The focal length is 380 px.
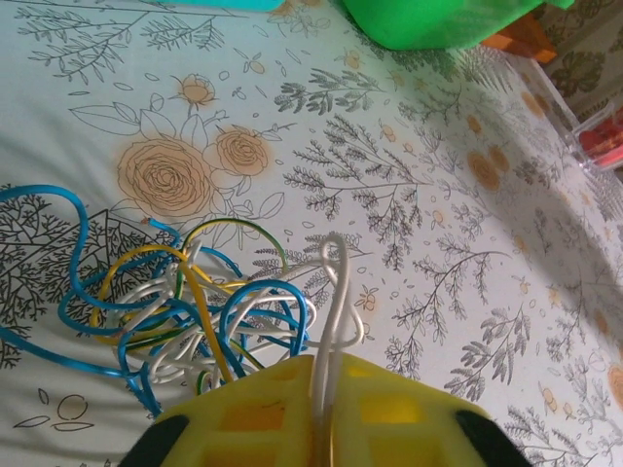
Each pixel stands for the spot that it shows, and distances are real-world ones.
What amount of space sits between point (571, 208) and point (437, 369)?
0.29 meters

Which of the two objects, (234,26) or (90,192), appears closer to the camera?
(90,192)

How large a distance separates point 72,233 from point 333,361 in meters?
0.10

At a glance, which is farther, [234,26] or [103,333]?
[234,26]

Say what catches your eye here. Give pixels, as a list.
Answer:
- cables (195,311)

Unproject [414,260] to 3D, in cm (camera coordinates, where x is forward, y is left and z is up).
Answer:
(22.3, -5.8, -1.5)

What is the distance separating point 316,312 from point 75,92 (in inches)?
5.39

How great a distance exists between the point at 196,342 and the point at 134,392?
25mm

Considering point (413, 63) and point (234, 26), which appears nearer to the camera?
point (234, 26)

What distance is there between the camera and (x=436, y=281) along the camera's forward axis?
22.6 cm

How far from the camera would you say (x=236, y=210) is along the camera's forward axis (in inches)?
6.77

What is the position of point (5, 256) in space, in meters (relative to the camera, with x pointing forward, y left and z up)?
(0.119, 0.098, -0.007)

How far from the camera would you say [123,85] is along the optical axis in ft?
0.55

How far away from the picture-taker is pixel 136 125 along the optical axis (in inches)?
6.42

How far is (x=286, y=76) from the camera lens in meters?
0.23

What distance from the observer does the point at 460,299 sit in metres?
0.23

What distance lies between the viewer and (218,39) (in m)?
0.21

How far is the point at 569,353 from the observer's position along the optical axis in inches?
10.70
